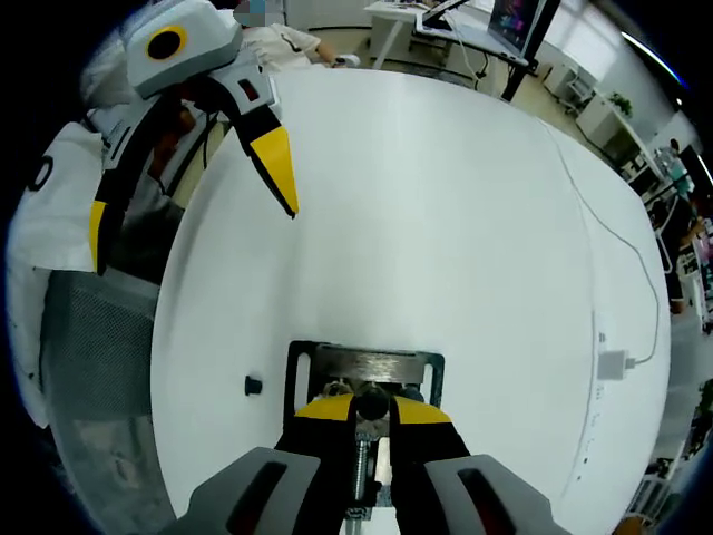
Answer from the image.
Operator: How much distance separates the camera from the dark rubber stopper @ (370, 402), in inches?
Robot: Roughly 4.6 inches
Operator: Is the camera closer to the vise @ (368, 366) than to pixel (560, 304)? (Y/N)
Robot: Y
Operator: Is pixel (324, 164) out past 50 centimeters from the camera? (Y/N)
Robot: N
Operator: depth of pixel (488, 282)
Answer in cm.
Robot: Roughly 22.3 centimeters
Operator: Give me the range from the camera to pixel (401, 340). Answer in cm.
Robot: Roughly 20.4 centimeters
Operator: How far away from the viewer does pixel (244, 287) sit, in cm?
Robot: Roughly 20.7 centimeters
